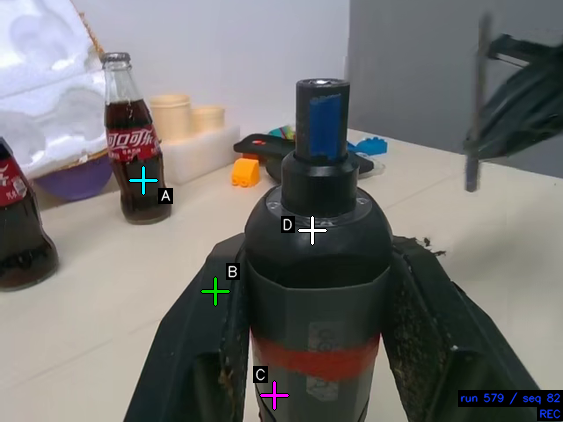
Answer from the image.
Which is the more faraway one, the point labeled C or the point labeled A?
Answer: My answer is the point labeled A.
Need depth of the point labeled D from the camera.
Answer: It's roughly 7.1 cm from the lens.
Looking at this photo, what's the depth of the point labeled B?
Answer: The depth is 6.9 cm.
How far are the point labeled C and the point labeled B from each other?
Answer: Just about 3.7 cm.
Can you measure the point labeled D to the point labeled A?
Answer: 37.2 cm
